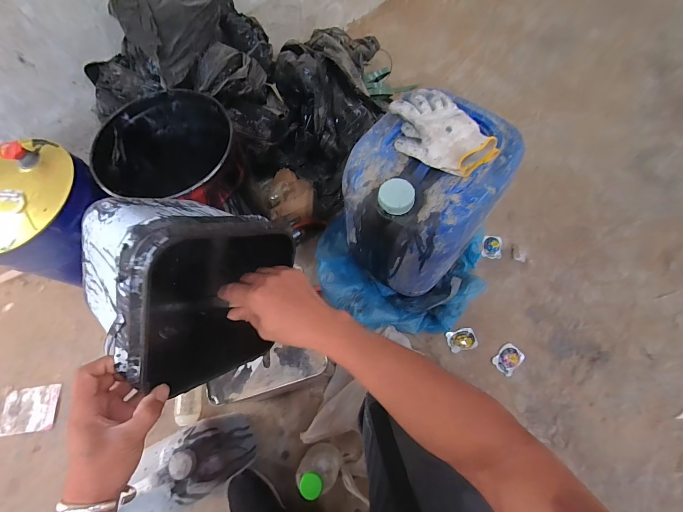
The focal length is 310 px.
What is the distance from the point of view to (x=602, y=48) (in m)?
1.147

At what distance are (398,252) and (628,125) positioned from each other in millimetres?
1002

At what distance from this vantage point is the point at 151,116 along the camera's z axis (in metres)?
0.728

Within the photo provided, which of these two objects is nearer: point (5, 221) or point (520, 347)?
point (5, 221)

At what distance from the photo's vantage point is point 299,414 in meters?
0.770

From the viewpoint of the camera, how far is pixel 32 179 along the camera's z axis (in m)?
0.615

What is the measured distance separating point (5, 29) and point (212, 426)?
91.3cm

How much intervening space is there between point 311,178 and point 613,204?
0.891 m

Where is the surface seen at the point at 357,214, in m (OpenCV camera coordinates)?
(0.032, -0.085, 0.636)

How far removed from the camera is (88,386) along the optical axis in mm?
323

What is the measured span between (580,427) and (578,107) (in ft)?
3.217

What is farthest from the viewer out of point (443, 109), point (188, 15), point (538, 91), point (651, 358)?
point (538, 91)

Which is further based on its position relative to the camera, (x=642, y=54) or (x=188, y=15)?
(x=642, y=54)

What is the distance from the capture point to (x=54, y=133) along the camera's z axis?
809 mm

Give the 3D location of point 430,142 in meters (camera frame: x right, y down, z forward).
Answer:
(0.154, -0.196, 0.538)

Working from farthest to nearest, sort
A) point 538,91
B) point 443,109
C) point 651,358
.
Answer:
1. point 538,91
2. point 651,358
3. point 443,109

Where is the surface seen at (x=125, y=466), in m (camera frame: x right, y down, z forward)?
(-0.216, 0.211, 0.313)

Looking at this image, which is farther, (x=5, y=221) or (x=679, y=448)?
(x=679, y=448)

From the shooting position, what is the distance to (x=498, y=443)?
0.302 meters

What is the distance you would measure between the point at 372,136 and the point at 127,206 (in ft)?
1.351

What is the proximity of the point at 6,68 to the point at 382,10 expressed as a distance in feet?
3.948

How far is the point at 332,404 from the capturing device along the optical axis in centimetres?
71.4

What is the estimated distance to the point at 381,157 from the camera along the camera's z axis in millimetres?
573
